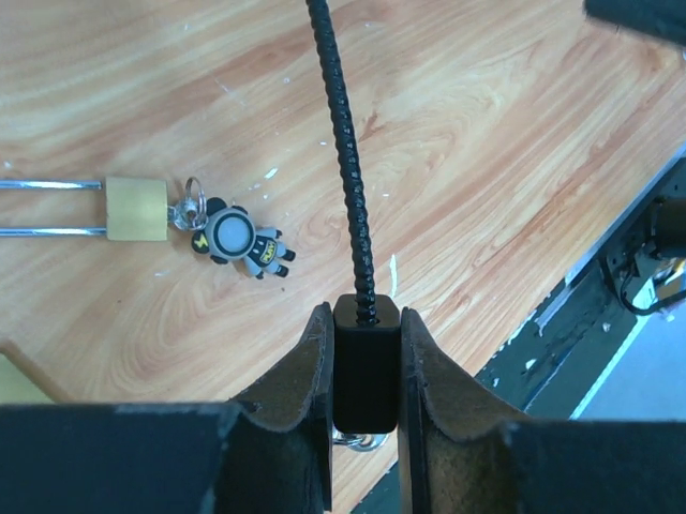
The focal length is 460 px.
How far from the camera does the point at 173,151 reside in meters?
0.24

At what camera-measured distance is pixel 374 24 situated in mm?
293

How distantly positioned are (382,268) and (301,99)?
0.381 ft

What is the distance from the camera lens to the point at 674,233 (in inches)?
16.91

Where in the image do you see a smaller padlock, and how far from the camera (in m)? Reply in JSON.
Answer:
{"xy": [135, 209], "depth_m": 0.222}

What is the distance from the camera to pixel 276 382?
8.7 centimetres

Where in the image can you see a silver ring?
(362, 439)

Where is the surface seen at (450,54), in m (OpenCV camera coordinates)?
(0.076, -0.144, 0.324)

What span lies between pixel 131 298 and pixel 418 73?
8.88 inches

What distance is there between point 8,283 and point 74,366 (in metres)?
0.05

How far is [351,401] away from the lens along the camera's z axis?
12.2 centimetres

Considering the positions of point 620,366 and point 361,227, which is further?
point 620,366

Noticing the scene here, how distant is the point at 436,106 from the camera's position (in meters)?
0.32

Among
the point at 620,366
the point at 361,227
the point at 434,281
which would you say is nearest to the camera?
the point at 361,227

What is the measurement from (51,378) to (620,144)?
19.22 inches

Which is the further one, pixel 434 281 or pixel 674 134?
pixel 674 134

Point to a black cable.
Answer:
(347, 161)

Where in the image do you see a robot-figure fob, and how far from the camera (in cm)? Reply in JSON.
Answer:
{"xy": [235, 237], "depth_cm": 23.8}

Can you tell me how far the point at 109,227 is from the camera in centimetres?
21.8

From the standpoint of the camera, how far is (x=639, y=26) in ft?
0.35

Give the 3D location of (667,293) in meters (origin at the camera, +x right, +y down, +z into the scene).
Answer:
(0.364, 0.041, 0.491)
